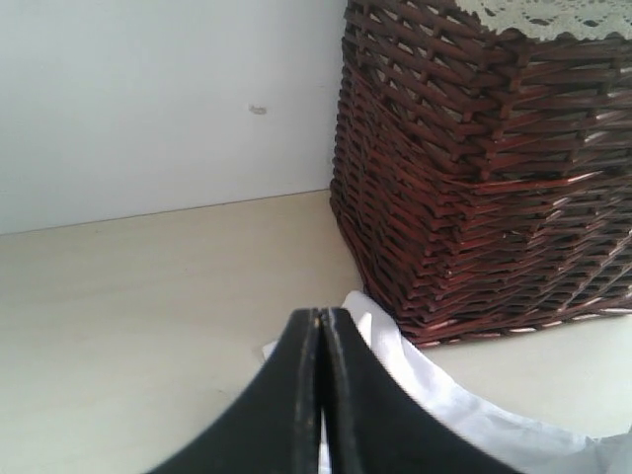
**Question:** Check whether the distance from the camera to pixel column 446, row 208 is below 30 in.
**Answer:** yes

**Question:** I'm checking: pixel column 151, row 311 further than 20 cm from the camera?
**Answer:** yes

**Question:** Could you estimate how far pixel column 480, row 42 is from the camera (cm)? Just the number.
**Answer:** 24.8

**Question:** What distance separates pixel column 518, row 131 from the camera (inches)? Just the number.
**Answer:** 10.7

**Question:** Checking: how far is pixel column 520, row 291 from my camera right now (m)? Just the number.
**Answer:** 0.401

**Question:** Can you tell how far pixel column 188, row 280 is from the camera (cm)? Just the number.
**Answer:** 49.7

